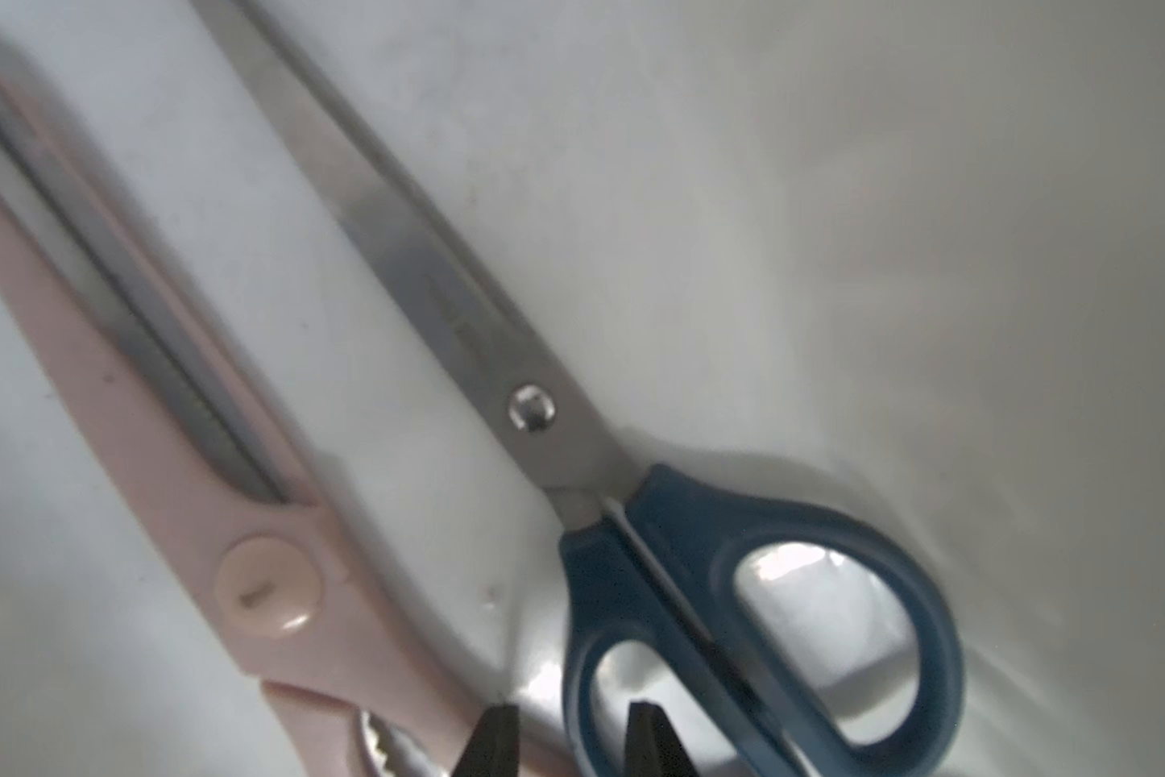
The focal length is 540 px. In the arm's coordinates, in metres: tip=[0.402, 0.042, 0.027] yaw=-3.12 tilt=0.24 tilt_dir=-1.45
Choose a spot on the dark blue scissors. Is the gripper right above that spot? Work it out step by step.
Dark blue scissors: pixel (657, 541)
Where the gripper would land: (575, 715)
Error right in the image ≈ 0.014 m
Error up in the image ≈ 0.032 m
Image right, in the arm's axes = (cos(yaw), sin(yaw)) = (cos(-3.12), sin(-3.12)) = (-1.000, -0.022)
Image up, in the arm's axes = (-sin(yaw), cos(yaw)) = (0.022, -1.000)
Move = error right × image right + error up × image up = 0.014 × (-1.000, -0.022) + 0.032 × (0.022, -1.000) = (-0.013, -0.032) m
New position = tip + move = (0.402, 0.042) + (-0.013, -0.032) = (0.389, 0.010) m
Length of the move = √((-0.013)² + (-0.032)²) = 0.035 m
Lined up (within 0.02 m)? 0.035 ≥ 0.02, so no
